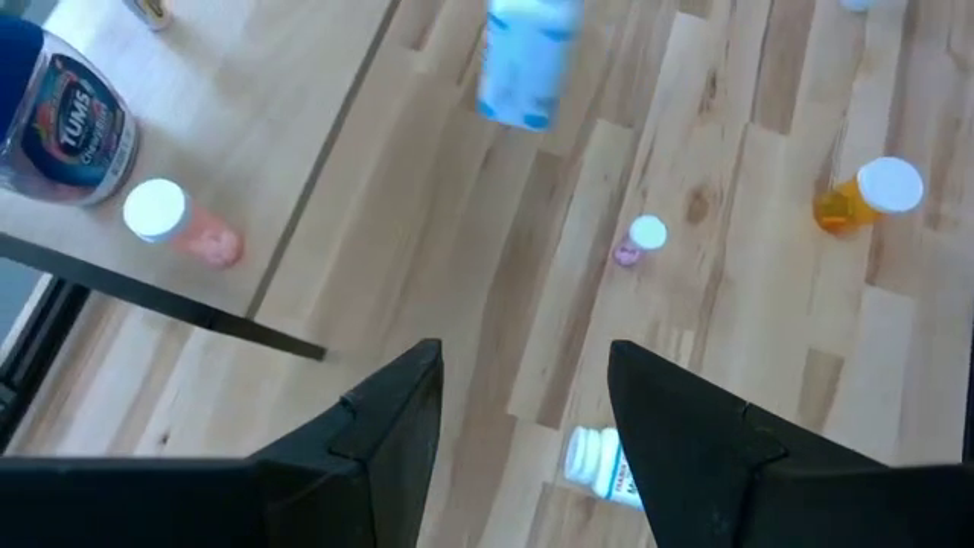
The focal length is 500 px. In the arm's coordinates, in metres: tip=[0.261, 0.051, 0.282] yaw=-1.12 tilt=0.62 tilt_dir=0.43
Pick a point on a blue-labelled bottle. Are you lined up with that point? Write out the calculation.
Blue-labelled bottle: at (69, 128)
Where the gripper would land if lowered vertically: (500, 400)
Error right in the image ~ -0.207 m
Error up in the image ~ 0.120 m
Image right, in the arm's axes = (cos(yaw), sin(yaw)) = (cos(-1.12), sin(-1.12)) = (0.436, -0.900)
Image up, in the arm's axes = (-sin(yaw), cos(yaw)) = (0.900, 0.436)
Move = error right * image right + error up * image up = -0.207 * (0.436, -0.900) + 0.120 * (0.900, 0.436) = (0.018, 0.239) m
Goal = tip + move = (0.261, 0.051) + (0.018, 0.239) = (0.279, 0.290) m
Distance to move = sqrt(0.018**2 + 0.239**2) = 0.240 m
Lined up (within 0.02 m)? 0.240 >= 0.02, so no
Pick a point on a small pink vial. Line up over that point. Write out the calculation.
Small pink vial: at (168, 219)
Where the gripper would land if lowered vertically: (500, 400)
Error right in the image ~ -0.149 m
Error up in the image ~ 0.071 m
Image right, in the arm's axes = (cos(yaw), sin(yaw)) = (cos(-1.12), sin(-1.12)) = (0.436, -0.900)
Image up, in the arm's axes = (-sin(yaw), cos(yaw)) = (0.900, 0.436)
Move = error right * image right + error up * image up = -0.149 * (0.436, -0.900) + 0.071 * (0.900, 0.436) = (-0.001, 0.165) m
Goal = tip + move = (0.261, 0.051) + (-0.001, 0.165) = (0.260, 0.216) m
Distance to move = sqrt((-0.001)**2 + 0.165**2) = 0.165 m
Lined up before moving (within 0.02 m)? 0.165 >= 0.02, so no
